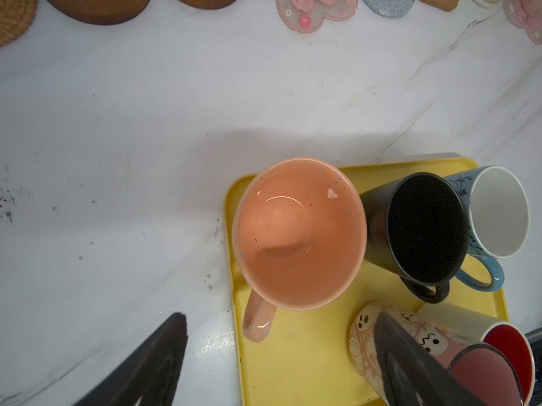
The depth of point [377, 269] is 28.7 centimeters.
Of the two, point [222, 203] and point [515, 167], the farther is point [515, 167].
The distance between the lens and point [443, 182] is 19.4 centimeters.
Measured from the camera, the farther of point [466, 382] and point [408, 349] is point [466, 382].
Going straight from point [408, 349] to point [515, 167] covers 48.4 centimeters.
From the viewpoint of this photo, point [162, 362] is 8.0 centimeters away.
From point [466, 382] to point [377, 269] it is 12.6 centimeters.
